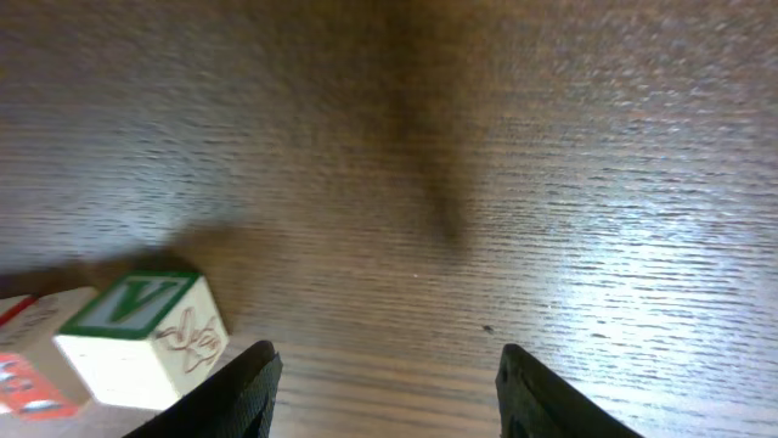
Q: Which side would I find the pale block at 141,342 on relative to my fingers, left or right?
A: left
Q: Which side would I find the red-and-white block at 44,393 on relative to my fingers, left or right?
A: left
Q: Along the approach axis only, how far from the fingertips to the red-and-white block at 44,393 in m? No need to be exact.
A: 0.02
Q: How far should I advance the hand so its fingertips are level with the pale block at 141,342 in m? No need to be exact.
A: 0.01
